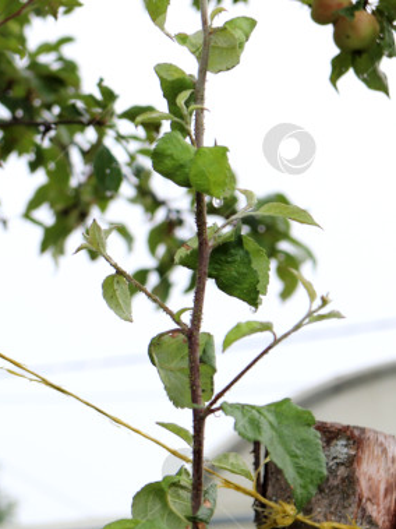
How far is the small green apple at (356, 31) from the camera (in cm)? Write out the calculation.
Opposite edges: (333, 30), (379, 30)
Physical size ~ 3.1 cm
Apparent size = 379 - 333 = 46 px
Focal length ~ 3290 px
Distance = focal length * physical size / apparent size = 3290 * 3.1 / 46 = 221.7 cm
